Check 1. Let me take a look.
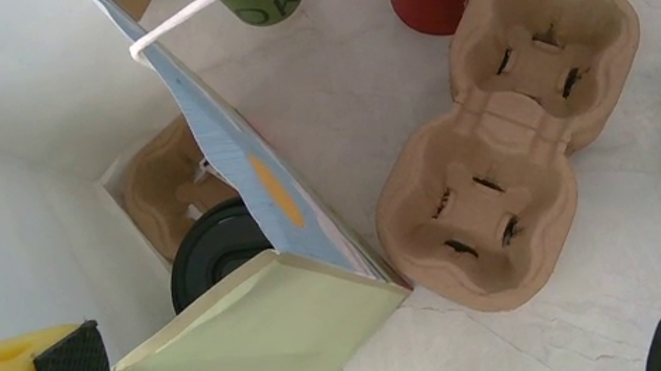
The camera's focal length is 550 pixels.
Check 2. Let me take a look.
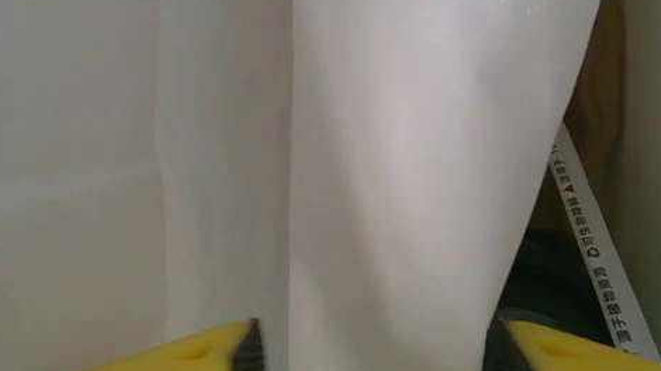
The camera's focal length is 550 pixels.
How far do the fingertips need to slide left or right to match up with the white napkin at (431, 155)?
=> right: 0.8 centimeters
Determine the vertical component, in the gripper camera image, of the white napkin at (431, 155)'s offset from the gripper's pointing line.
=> up: 3.4 centimeters
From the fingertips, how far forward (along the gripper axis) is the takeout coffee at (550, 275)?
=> ~7.7 centimeters
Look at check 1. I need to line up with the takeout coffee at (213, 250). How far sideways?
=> left: 8.5 centimeters
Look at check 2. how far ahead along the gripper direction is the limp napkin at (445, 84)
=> ~0.9 centimeters
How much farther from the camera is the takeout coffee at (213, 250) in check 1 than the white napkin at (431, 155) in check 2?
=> 21.2 centimeters
